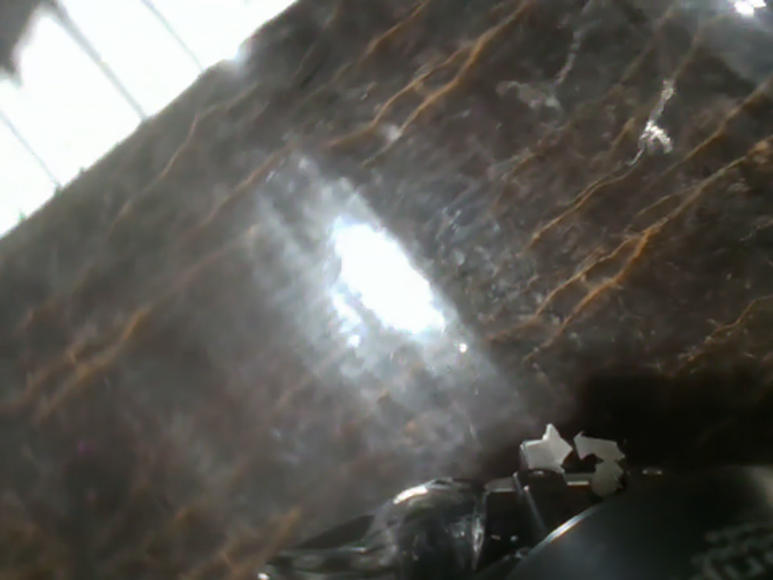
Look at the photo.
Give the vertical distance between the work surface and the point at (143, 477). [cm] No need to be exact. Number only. 0
